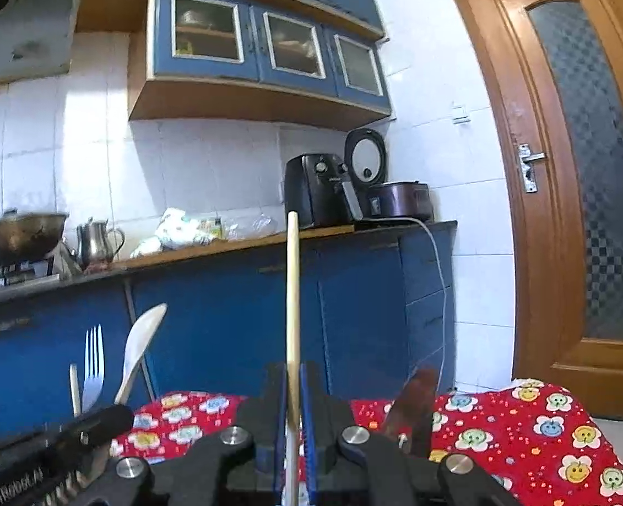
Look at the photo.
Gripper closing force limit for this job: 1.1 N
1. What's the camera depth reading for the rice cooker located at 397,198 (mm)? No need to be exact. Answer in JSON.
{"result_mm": 1282}
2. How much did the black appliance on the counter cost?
The photo doesn't show its price, so I can't tell.
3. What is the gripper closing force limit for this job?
1.1 N
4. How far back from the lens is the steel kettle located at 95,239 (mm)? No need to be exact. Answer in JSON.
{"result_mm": 861}
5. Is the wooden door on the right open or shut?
The wooden door appears to be shut.
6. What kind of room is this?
It is a kitchen with a counter, cabinets and tiled walls.
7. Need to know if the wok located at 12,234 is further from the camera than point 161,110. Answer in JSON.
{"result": false}
